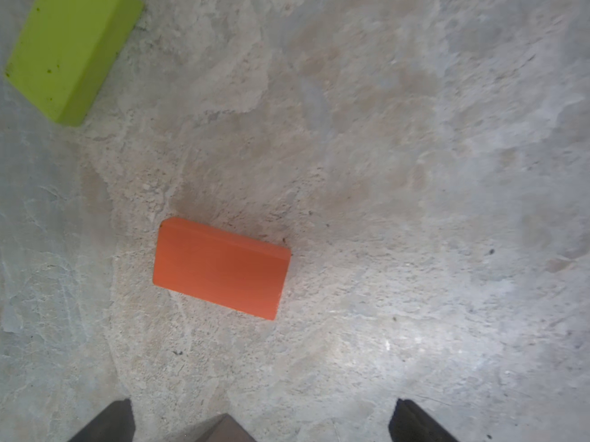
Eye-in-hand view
Scanning the photo from left to right, which object comes up first: the orange block seen at (222, 267) or the lime block seen at (72, 37)?
=> the lime block
If the lime block seen at (72, 37) tows the orange block seen at (222, 267) behind it, which way is the pair heading in the image, left or right?
=> left
